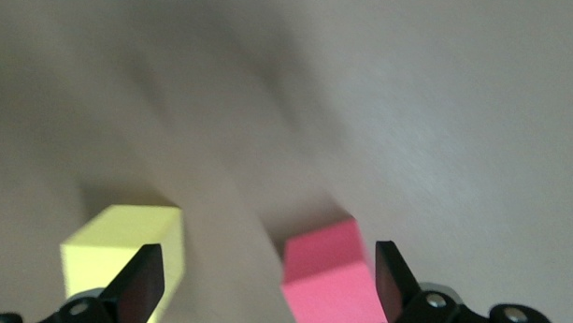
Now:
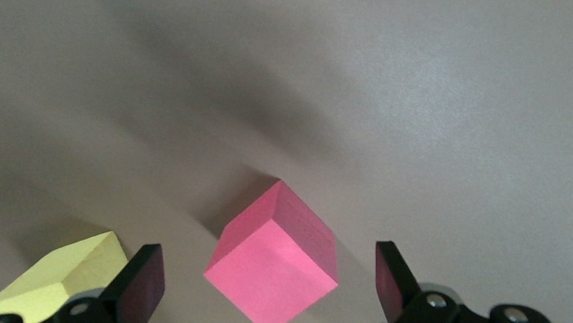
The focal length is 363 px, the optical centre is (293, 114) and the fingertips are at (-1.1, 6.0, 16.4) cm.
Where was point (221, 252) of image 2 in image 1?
[299, 270]
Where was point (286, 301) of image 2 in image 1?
out of view
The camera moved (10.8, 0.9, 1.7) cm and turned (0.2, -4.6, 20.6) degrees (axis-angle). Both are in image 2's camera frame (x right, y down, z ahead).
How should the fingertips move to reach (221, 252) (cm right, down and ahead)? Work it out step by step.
In image 1: (299, 270)
Lens distortion: small
With the camera's turn undone = (299, 270) rotated by (-0.2, 4.6, -20.6) degrees = (383, 256)
Shift in x = 383 - 221 = 162 px
Pixels from centre = 383 - 293 = 90 px
Depth = (focal length * move right - pixels from centre * move ahead) / shift = (363 * 10.8 - 90 * 1.7) / 162 = (3920.4 - 153) / 162 = 3767.4 / 162 = 23.3 cm
Right of the camera = (x - centre x) * depth / focal length = (221 - 293) * 23.3 / 363 = -4.6 cm
Down from the camera = (y - centre y) * depth / focal length = (252 - 114) * 23.3 / 363 = 8.9 cm
Offset = (right, down, depth) - fingertips = (-4.6, 8.9, 23.3) - (-1.1, 6.0, 16.4) = (-3.5, 2.9, 6.9) cm
Between the fingers? no
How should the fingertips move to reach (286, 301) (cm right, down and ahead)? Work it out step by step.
In image 1: out of view, so can't triangulate
Depth by eye ≈ 22.1 cm
Right of the camera = (x - centre x) * depth / focal length = (286 - 293) * 22.1 / 363 = -0.4 cm
Down from the camera = (y - centre y) * depth / focal length = (301 - 114) * 22.1 / 363 = 11.4 cm
Offset = (right, down, depth) - fingertips = (-0.4, 11.4, 22.1) - (-1.1, 6.0, 16.4) = (0.7, 5.4, 5.7) cm
Between the fingers? no
